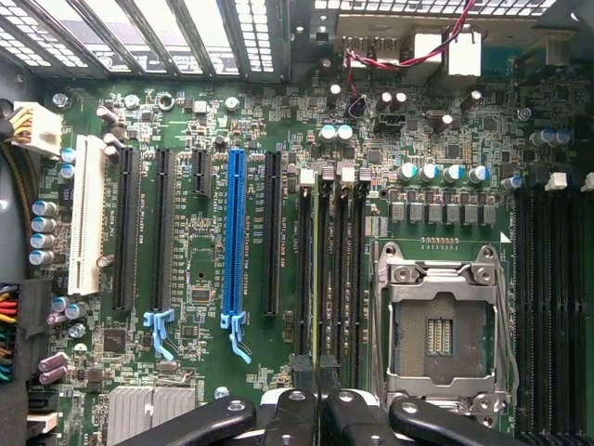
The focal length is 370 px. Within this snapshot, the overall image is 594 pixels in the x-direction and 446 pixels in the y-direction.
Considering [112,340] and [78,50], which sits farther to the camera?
[112,340]

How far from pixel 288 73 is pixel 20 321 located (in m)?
0.191

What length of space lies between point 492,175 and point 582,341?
0.107 meters

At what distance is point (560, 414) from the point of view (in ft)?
0.660

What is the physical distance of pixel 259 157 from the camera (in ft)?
0.692

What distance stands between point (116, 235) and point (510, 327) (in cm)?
23.1

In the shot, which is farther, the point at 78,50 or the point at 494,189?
the point at 494,189

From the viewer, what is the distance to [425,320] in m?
0.204

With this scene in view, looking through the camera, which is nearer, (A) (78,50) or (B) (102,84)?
(A) (78,50)

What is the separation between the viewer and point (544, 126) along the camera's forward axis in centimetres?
21.3

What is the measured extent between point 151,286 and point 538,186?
0.219 metres

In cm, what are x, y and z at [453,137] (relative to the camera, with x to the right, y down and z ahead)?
(9.2, -5.2, 21.2)

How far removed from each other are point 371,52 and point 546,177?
117mm

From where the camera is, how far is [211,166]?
0.688 ft

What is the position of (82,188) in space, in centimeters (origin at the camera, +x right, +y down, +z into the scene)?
(-11.6, -2.1, 19.6)

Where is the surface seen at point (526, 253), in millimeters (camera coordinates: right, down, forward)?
(132, 15, 207)

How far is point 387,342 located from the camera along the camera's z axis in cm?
20.4

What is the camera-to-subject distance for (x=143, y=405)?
0.642 feet

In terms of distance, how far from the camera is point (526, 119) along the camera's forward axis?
21.2 centimetres

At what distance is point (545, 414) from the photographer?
201mm

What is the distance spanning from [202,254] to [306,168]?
0.252 ft
